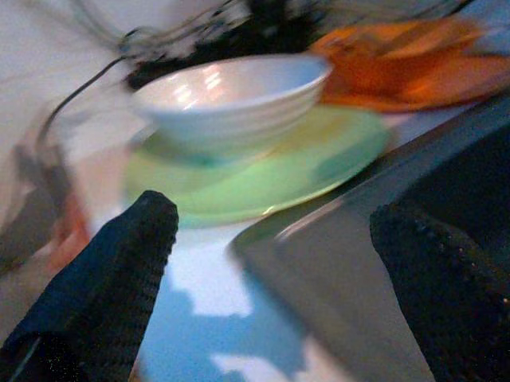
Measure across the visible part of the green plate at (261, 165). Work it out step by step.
True size ≈ 20.9 cm
Endpoints: (125, 189), (385, 145)
Apparent size = √((385 − 125)² + (189 − 145)²) = 264 px
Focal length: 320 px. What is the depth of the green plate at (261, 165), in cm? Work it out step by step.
Distance from the camera = focal length × true size ÷ apparent size = 320 × 20.9 ÷ 264 = 25.3 cm
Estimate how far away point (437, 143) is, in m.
0.266
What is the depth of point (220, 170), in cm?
27.1
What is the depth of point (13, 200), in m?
0.702
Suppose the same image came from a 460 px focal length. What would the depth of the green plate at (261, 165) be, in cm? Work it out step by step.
Distance from the camera = focal length × true size ÷ apparent size = 460 × 20.9 ÷ 264 = 36.4 cm
